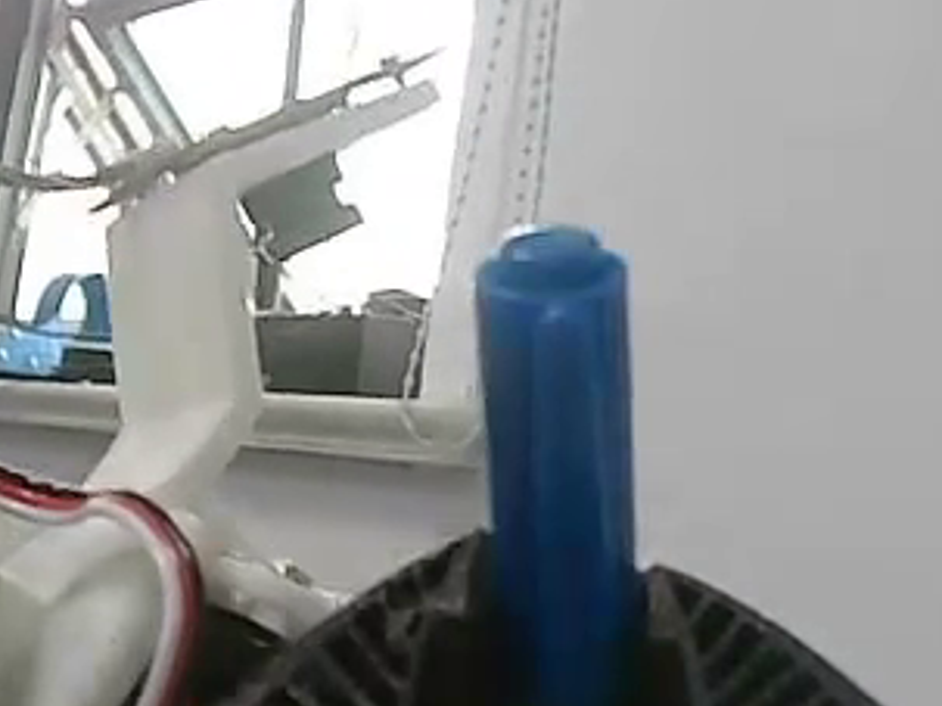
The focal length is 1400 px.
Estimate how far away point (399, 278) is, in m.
0.852
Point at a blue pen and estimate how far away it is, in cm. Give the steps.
Pixel: (554, 284)
Edge pixels: (506, 640), (642, 633)
Size in pixels = √((642 - 506)² + (640 - 633)²) = 136 px
Physical size ≈ 1.2 cm
Depth = focal length × physical size / size in pixels = 1400 × 1.2 / 136 = 12.4 cm
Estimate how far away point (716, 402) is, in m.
0.608
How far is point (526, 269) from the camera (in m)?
0.114
